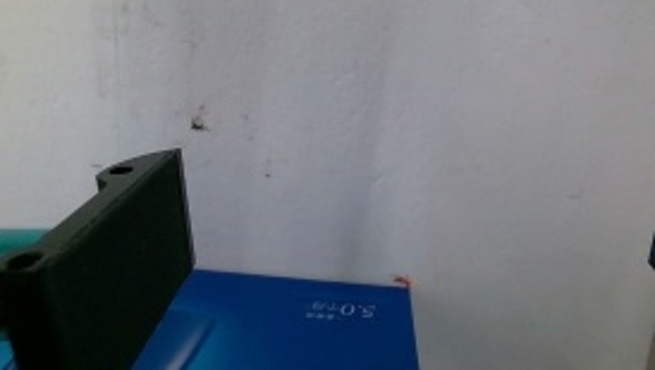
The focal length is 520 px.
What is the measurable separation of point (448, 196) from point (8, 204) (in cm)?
23.2

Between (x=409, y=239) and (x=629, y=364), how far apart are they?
151 mm

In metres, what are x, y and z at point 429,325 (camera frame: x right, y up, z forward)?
(0.058, -0.079, 0.291)

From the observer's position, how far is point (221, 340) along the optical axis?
230 mm

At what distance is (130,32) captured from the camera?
25.7cm

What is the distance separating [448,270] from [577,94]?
0.114 m

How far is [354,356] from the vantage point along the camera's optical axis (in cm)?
22.3

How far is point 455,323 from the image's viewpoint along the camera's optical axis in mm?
289

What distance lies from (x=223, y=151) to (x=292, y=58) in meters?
0.060

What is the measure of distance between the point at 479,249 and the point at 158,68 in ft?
0.620

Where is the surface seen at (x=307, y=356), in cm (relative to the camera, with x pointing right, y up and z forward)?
(-0.8, -7.2, 22.2)

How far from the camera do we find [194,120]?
26.8 cm

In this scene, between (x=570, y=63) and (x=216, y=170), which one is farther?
(x=216, y=170)

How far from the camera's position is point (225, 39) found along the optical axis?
0.834 ft

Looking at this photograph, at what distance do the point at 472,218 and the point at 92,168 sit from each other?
7.86 inches

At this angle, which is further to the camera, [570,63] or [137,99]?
[137,99]

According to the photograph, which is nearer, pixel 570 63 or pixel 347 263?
pixel 570 63

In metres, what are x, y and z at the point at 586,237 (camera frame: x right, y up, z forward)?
(0.139, -0.028, 0.268)

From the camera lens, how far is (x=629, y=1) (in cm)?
23.1

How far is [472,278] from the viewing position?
0.280m

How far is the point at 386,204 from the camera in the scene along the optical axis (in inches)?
10.71
